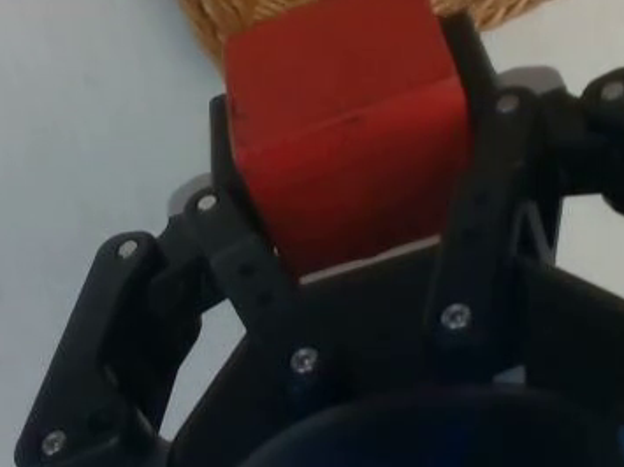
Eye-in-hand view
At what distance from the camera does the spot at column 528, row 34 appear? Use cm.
52.8 cm

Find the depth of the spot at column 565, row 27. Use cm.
52.9 cm

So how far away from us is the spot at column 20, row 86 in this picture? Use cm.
50.4 cm

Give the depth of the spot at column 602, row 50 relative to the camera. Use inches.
21.3 in

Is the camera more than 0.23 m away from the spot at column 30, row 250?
yes

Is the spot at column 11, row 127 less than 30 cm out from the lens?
no

